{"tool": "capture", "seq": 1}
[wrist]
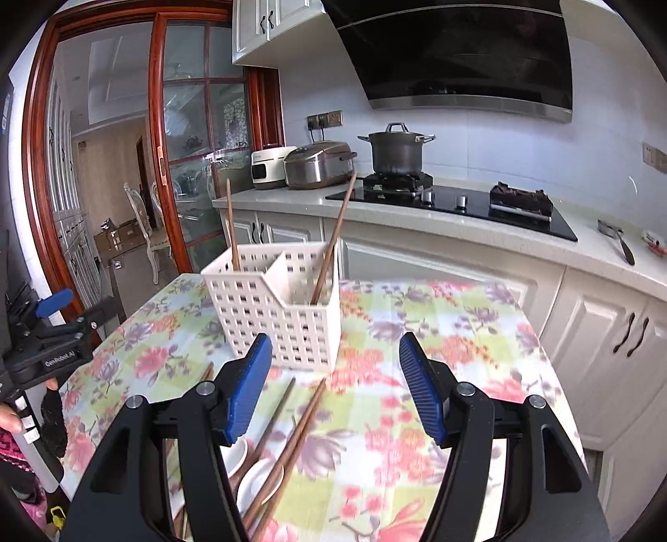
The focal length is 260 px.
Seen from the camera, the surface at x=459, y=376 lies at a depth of 29 cm.
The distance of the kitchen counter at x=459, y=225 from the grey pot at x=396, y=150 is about 41 cm.
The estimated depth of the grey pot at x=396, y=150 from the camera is 79 cm.
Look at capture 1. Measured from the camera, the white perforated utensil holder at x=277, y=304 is 27 cm away.
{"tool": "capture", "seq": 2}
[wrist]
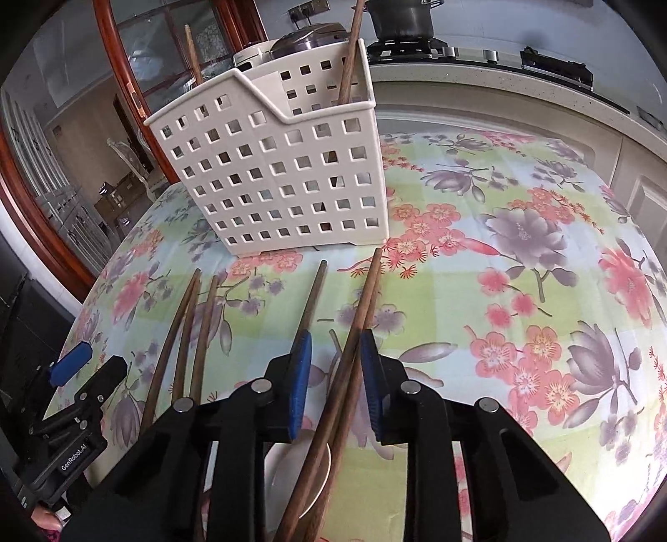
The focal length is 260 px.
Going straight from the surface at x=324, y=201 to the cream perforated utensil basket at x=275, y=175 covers 4 cm.
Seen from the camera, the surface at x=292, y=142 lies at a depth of 14 cm.
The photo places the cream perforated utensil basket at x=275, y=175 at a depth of 15 cm.
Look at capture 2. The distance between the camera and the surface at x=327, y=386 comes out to 14 cm.
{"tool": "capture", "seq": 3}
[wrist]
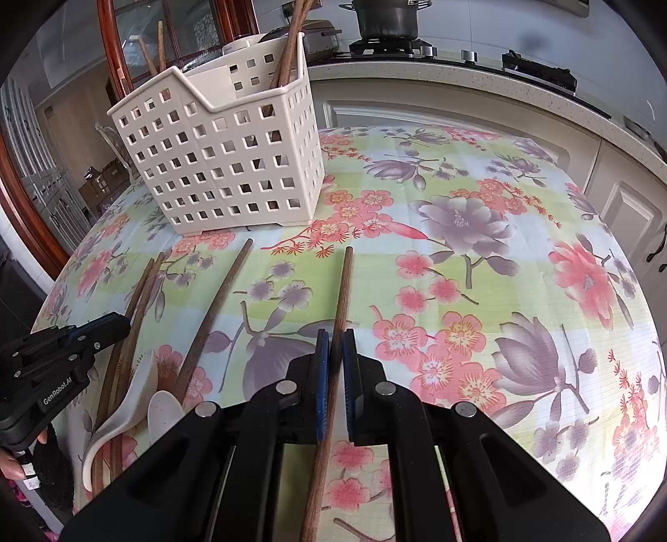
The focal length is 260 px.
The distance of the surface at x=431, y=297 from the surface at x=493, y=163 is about 22 cm.
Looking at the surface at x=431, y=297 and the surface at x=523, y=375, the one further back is the surface at x=431, y=297.
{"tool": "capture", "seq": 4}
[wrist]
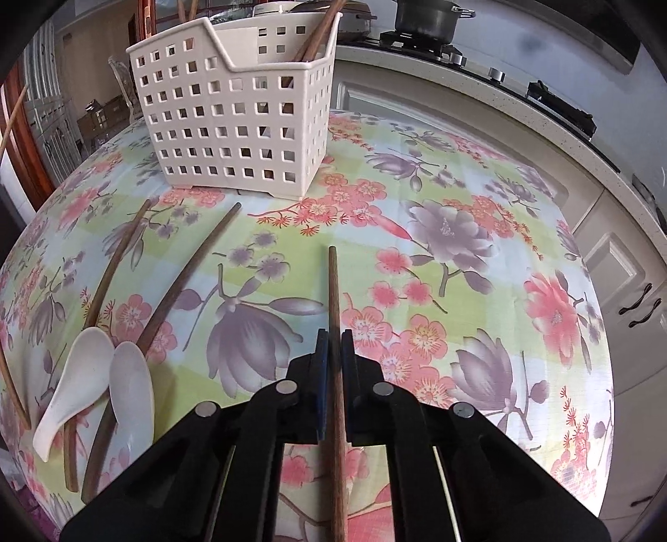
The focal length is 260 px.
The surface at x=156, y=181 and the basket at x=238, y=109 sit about 15 cm from each other.
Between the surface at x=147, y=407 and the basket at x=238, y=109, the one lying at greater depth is the basket at x=238, y=109.
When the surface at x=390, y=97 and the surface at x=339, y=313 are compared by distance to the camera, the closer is the surface at x=339, y=313.
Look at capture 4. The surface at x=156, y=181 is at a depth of 21 cm.
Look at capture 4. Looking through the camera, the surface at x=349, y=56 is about 45 cm away.
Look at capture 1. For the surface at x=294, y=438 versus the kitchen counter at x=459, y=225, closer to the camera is the surface at x=294, y=438.
